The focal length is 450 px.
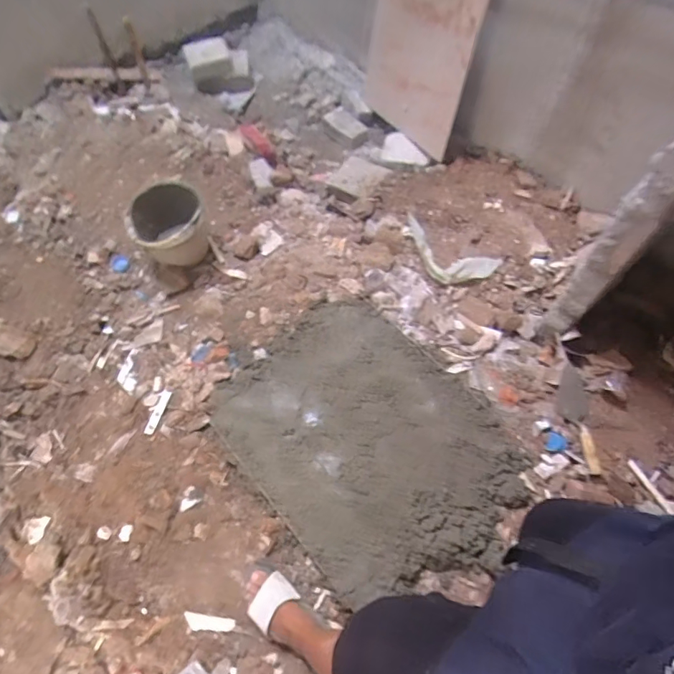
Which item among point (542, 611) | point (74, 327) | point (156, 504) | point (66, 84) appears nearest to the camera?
point (542, 611)

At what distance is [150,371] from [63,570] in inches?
22.41

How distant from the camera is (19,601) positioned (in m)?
1.197

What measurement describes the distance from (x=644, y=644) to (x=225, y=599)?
104.1 centimetres

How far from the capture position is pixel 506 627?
453 mm

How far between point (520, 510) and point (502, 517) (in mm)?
54

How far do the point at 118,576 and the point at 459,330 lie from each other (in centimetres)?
118.0

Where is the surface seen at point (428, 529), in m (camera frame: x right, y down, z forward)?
(0.229, 0.482, 1.116)

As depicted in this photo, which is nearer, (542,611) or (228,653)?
(542,611)

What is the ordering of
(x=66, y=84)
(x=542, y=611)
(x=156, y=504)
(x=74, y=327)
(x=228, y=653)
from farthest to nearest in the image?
(x=66, y=84), (x=74, y=327), (x=156, y=504), (x=228, y=653), (x=542, y=611)

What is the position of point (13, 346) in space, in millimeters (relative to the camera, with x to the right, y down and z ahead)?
(-1053, 31, 1451)

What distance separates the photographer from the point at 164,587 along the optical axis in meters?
1.100

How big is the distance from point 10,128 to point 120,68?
62.3 centimetres

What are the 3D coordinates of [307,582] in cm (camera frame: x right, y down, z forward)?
(-7.1, 60.0, 109.0)

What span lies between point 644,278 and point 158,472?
1.601m

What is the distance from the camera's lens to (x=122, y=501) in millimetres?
1225

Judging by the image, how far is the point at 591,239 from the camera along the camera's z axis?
159.8 cm

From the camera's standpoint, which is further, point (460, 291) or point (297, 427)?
point (460, 291)

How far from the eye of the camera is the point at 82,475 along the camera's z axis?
1.254 metres

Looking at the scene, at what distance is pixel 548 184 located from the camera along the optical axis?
175.0 cm

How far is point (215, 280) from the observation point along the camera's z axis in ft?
5.088

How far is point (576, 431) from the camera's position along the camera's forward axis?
4.104 feet

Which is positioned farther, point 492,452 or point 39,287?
point 39,287
